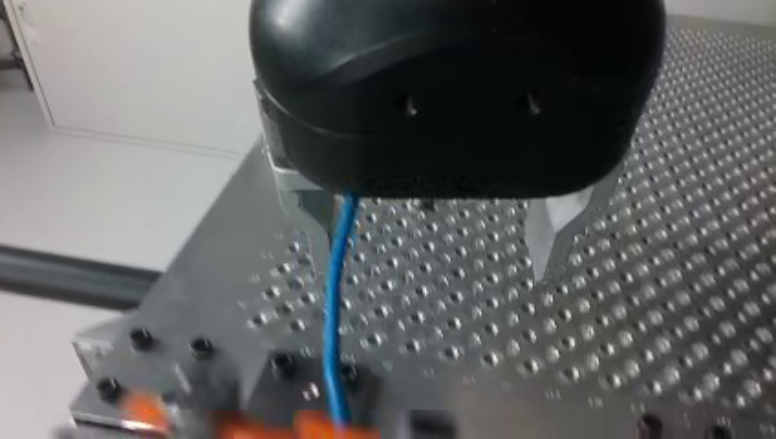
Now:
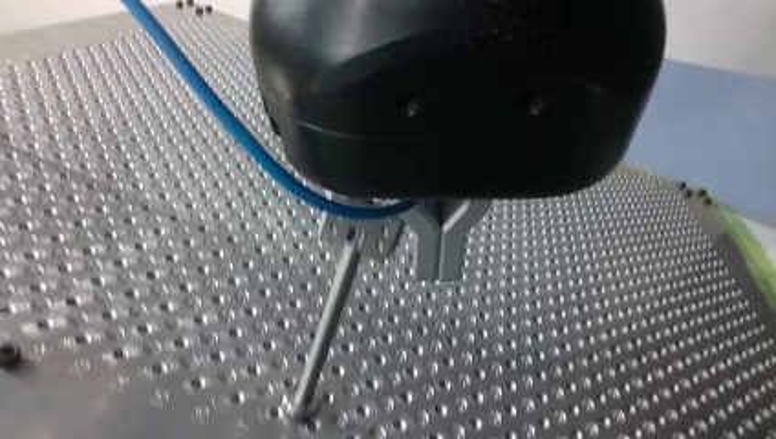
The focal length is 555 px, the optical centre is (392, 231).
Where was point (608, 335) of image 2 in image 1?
out of view
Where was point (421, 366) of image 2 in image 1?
out of view
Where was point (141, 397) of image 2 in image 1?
out of view
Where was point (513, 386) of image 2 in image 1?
out of view
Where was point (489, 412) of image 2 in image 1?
out of view
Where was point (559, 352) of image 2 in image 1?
out of view
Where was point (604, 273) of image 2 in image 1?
out of view
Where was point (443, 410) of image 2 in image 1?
out of view
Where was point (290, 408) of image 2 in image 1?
out of view
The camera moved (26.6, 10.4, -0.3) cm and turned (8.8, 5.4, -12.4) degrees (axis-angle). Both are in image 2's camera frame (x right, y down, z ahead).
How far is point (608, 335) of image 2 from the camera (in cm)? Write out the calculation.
Match in image 1: out of view, so can't triangulate
Depth by eye ≈ 41.8 cm
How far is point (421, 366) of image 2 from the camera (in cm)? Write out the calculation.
Match in image 1: out of view, so can't triangulate
Depth by eye ≈ 32.9 cm
